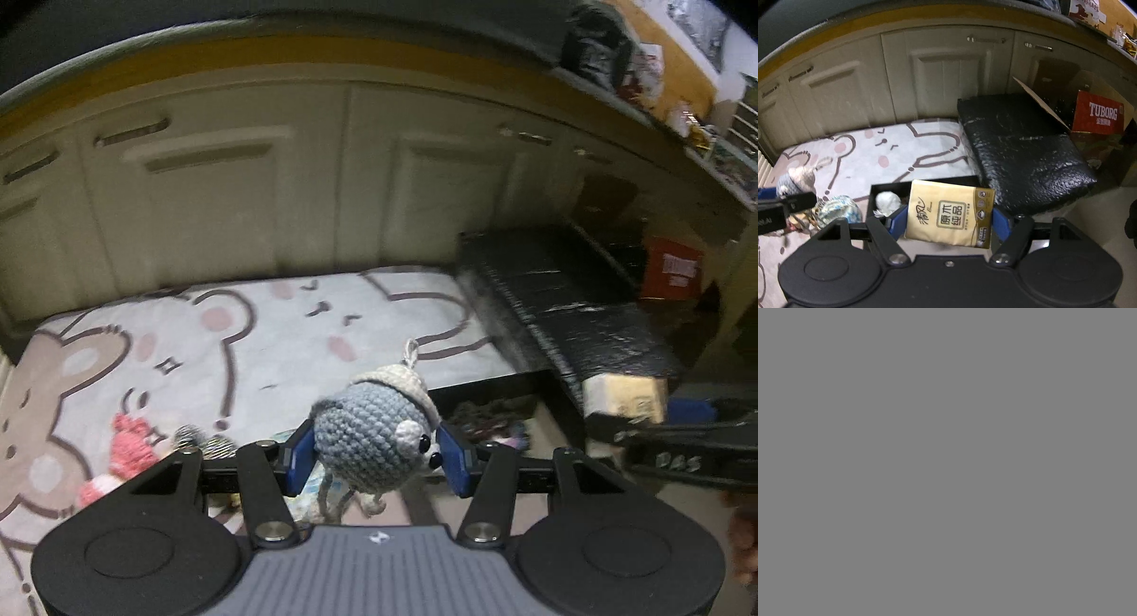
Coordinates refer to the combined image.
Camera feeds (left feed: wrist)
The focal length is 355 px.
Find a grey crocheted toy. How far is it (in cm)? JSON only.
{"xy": [374, 443], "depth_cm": 12.5}
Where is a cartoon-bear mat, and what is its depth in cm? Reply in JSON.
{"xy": [265, 341], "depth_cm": 42.7}
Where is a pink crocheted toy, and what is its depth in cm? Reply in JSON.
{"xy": [130, 441], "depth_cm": 26.2}
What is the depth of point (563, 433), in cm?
35.3
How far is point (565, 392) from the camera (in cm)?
34.8
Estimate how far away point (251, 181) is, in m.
0.40
